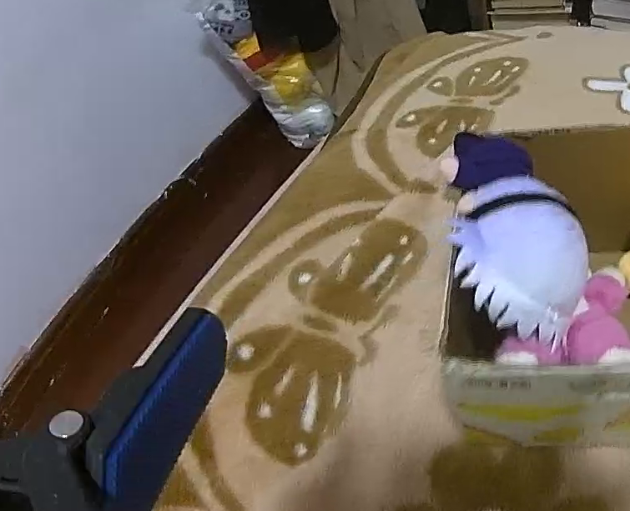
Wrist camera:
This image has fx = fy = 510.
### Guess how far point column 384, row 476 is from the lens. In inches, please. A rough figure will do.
About 11 inches.

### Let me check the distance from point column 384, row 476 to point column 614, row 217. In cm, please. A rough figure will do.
About 21 centimeters.

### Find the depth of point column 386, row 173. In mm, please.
About 459 millimeters.

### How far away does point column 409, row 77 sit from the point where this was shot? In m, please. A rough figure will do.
About 0.59 meters.

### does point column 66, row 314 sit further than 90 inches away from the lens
No.

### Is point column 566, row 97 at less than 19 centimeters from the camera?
No.

